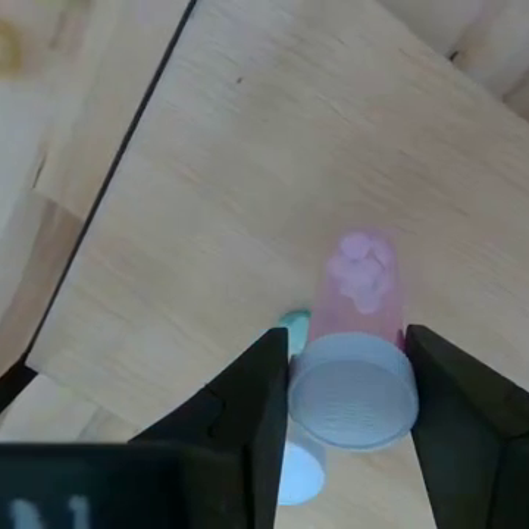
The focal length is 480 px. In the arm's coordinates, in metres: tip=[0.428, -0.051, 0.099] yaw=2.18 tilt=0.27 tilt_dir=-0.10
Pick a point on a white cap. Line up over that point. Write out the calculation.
White cap: at (353, 394)
Where the gripper would land: (340, 347)
Error right in the image ≈ 0.004 m
Error up in the image ≈ 0.007 m (as if seen from straight overhead; perspective puts the point's pixel below the landing spot)
Image right, in the arm's axes = (cos(yaw), sin(yaw)) = (cos(2.18), sin(2.18)) = (-0.572, 0.820)
Image up, in the arm's axes = (-sin(yaw), cos(yaw)) = (-0.820, -0.572)
Move = error right × image right + error up × image up = 0.004 × (-0.572, 0.820) + 0.007 × (-0.820, -0.572) = (-0.008, -0.001) m
Goal = tip + move = (0.428, -0.051) + (-0.008, -0.001) = (0.420, -0.052) m
Length of the move = √((-0.008)² + (-0.001)²) = 0.008 m
Lined up to begin with (within 0.02 m)? 0.008 < 0.02, so yes
